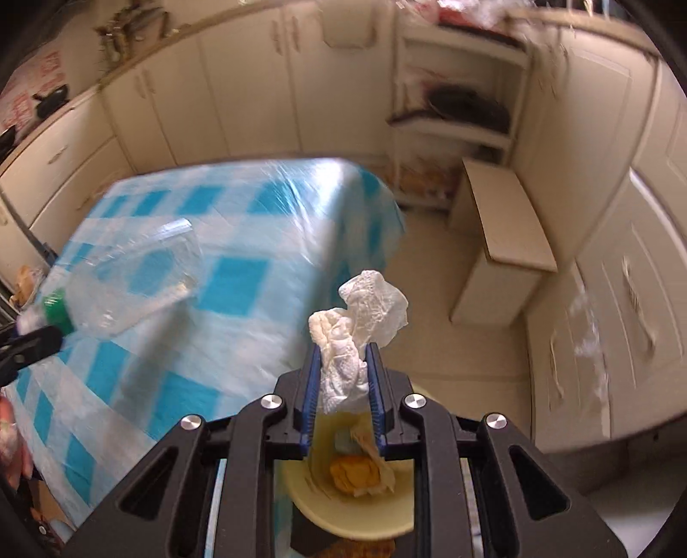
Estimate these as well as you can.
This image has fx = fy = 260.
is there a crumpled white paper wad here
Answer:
yes
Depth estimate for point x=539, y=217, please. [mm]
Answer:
494 millimeters
